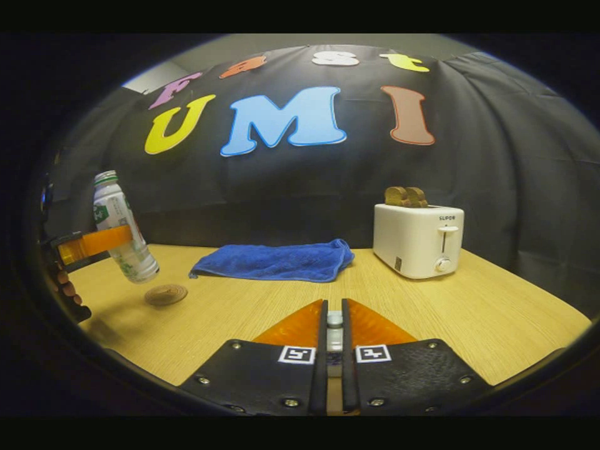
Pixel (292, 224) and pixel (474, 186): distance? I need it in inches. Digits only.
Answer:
22.9
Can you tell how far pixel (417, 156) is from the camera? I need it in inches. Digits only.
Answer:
16.2
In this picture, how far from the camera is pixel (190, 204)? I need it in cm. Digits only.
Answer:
55.2
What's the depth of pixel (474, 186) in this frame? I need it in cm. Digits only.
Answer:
36.4
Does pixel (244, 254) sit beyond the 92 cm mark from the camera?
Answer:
no
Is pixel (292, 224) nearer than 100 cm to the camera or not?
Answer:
yes
